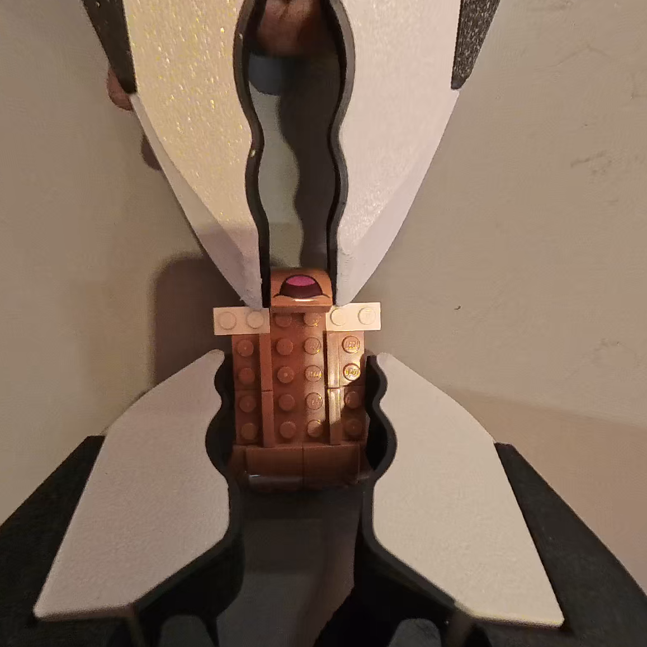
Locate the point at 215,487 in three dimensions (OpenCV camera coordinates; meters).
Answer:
(-0.020, 0.030, 0.077)

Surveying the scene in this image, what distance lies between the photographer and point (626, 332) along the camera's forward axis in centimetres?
17.1

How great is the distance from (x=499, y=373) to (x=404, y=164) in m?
0.089

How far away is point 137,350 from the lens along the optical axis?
0.508 feet

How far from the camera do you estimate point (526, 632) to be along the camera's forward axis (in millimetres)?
57

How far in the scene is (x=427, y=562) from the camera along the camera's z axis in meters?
0.065

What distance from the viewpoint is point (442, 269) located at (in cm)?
17.1

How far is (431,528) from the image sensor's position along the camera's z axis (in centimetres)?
7.2

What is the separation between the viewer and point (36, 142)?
0.556 feet

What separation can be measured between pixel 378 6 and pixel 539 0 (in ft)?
0.455

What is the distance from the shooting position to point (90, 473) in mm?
78

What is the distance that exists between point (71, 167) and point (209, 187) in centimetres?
9.1

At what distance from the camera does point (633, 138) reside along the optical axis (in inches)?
7.49

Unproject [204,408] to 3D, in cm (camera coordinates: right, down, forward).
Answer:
(-2.7, 2.0, 9.8)

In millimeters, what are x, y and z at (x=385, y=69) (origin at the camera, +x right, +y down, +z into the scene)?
(12, -51, 104)
